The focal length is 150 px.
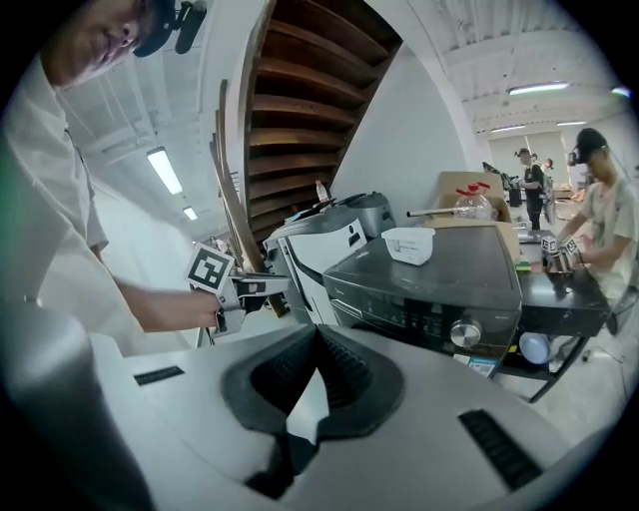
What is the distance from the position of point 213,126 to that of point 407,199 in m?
2.266

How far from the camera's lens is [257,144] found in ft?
3.296

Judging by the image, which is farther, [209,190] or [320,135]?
[209,190]

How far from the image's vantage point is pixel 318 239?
2.663 ft

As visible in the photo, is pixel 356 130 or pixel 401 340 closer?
pixel 401 340

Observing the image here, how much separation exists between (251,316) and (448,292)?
2439mm

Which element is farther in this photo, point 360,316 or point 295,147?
point 295,147

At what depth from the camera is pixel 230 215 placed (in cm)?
155.5

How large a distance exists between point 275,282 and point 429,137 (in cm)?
176.7

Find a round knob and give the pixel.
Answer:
(461, 333)

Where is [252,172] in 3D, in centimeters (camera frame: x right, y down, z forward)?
(-62.2, -71.2, 121.0)

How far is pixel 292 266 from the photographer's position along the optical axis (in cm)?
98.1

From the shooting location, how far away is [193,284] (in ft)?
0.619

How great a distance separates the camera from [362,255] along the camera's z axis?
0.646 metres

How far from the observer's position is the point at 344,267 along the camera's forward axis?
1.916 ft

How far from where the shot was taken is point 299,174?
69.56 inches

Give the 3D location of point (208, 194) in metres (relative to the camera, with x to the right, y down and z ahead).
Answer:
(-2.600, -1.304, 2.890)

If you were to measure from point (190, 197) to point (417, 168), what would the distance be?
4.071m
